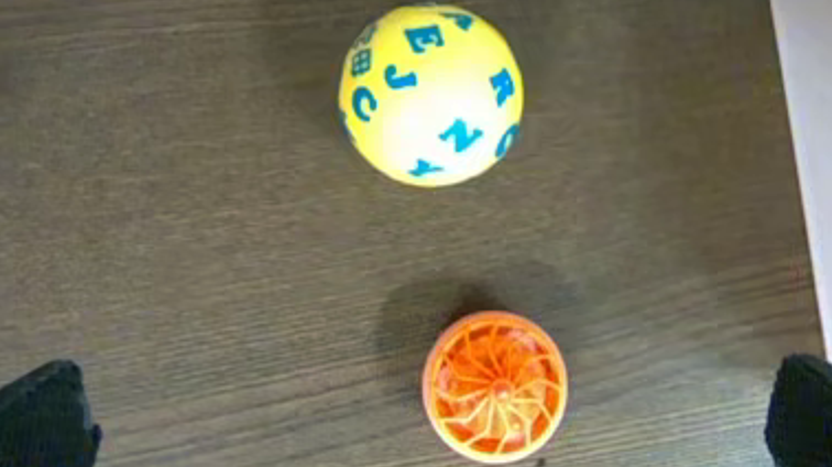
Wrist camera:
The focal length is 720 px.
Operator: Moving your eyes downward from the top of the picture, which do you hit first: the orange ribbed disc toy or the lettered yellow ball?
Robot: the lettered yellow ball
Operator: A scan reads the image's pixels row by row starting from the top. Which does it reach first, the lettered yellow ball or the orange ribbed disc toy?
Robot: the lettered yellow ball
